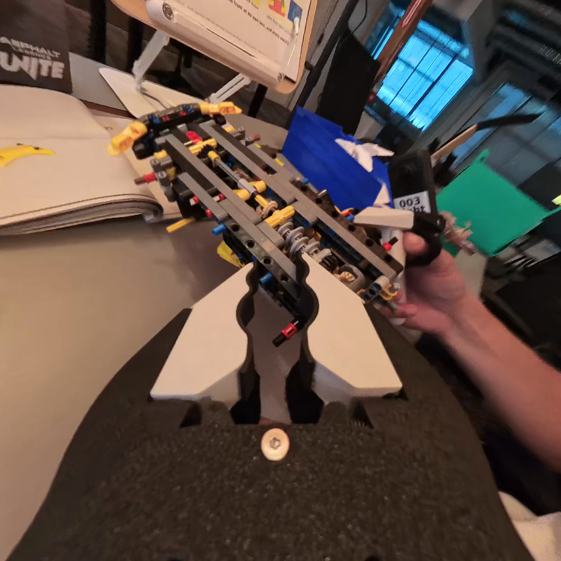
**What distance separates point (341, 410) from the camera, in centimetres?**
~5.9 centimetres

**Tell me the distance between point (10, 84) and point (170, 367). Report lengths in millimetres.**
~418 millimetres

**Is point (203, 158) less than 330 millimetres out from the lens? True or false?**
true

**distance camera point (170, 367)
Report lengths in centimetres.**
~7.0 centimetres

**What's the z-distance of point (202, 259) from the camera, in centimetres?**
~24.7 centimetres

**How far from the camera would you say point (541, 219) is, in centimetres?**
~100.3 centimetres

